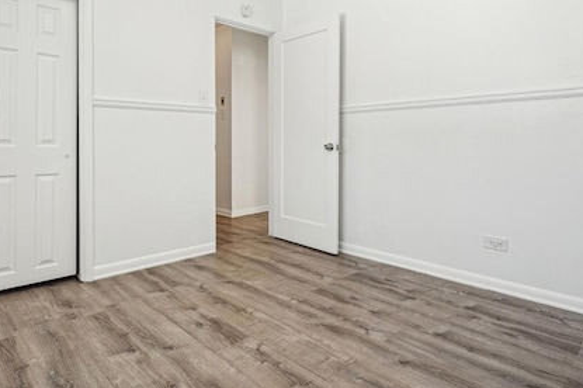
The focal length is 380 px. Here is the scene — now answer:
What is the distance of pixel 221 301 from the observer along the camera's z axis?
228 cm

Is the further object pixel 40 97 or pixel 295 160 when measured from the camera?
pixel 295 160

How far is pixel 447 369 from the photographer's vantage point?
5.81ft

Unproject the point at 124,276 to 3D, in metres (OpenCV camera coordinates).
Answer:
(-1.22, 0.59, 2.62)

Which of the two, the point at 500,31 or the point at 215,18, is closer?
the point at 500,31

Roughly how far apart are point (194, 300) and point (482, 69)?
7.90 feet

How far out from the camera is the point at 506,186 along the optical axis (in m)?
2.66

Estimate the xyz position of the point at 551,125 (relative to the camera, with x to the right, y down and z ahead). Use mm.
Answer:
(1505, -420, 2487)

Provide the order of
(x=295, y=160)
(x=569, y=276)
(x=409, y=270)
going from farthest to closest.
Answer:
(x=295, y=160) > (x=409, y=270) > (x=569, y=276)

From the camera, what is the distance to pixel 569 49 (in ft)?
7.88

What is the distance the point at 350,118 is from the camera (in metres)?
3.40

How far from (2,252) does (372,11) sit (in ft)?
10.7

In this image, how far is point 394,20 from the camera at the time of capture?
3050 mm

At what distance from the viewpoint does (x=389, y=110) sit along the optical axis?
10.3ft

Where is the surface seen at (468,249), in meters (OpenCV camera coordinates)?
(1.17, 0.36, 2.85)

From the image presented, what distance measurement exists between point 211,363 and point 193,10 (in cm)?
265

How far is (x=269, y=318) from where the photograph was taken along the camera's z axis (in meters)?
2.10

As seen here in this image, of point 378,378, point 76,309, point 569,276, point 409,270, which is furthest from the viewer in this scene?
point 409,270

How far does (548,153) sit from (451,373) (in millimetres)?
1508

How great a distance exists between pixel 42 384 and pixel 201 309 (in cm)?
88

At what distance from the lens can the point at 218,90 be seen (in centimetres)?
515

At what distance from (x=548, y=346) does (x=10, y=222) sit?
2.99 m
